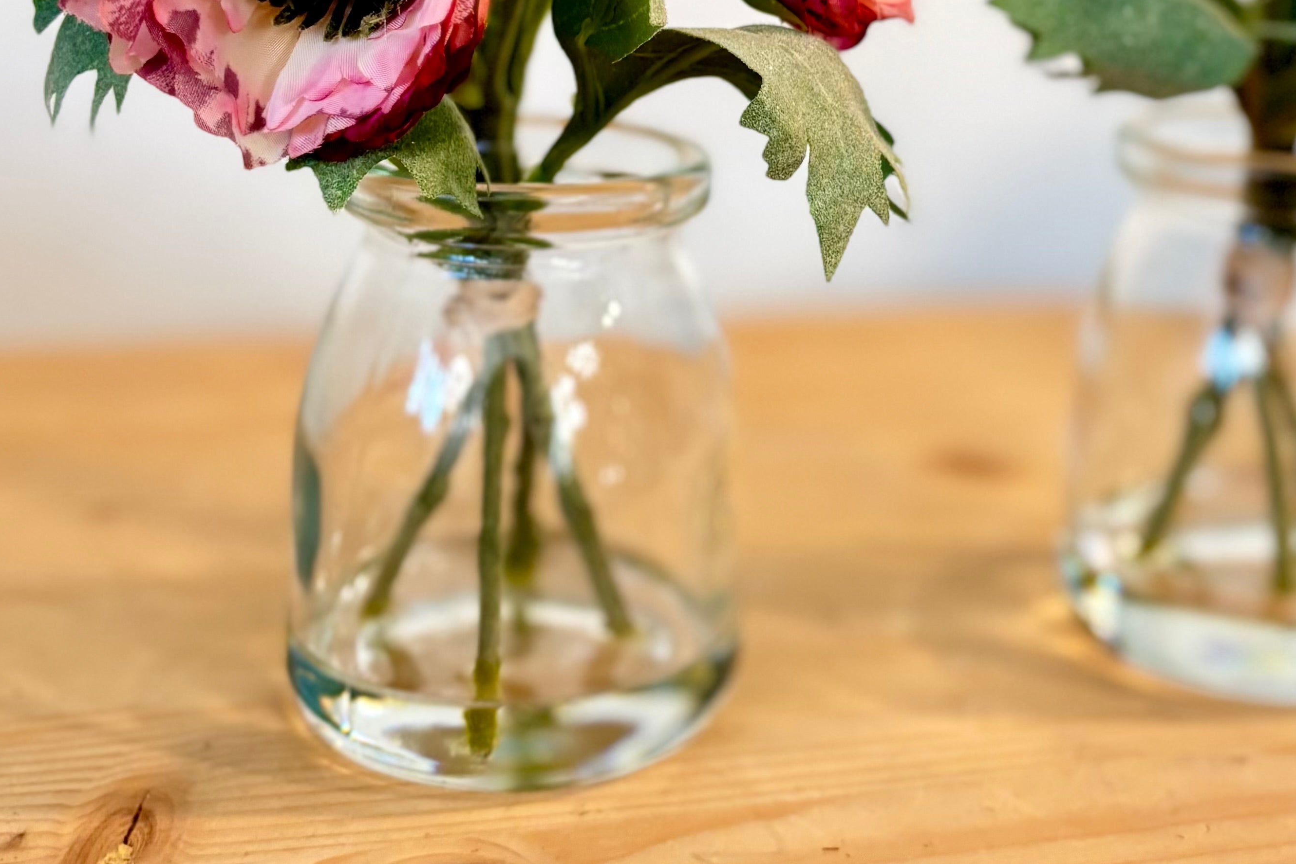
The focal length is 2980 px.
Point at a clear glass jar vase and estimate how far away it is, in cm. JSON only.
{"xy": [518, 482], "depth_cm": 50.0}
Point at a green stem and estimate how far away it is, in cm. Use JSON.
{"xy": [488, 558], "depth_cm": 47.8}
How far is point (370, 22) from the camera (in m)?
0.421
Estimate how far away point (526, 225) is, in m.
0.475
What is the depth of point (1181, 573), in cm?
56.0
